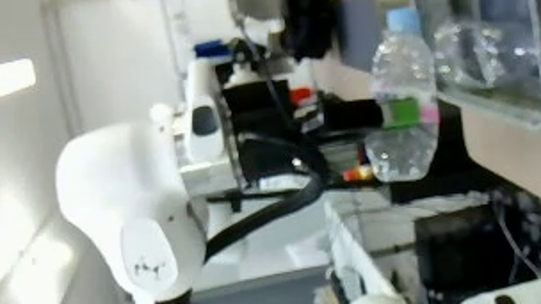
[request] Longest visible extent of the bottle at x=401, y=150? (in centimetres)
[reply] About 14.2 cm.
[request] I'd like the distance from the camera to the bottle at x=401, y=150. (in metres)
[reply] About 0.615 m.
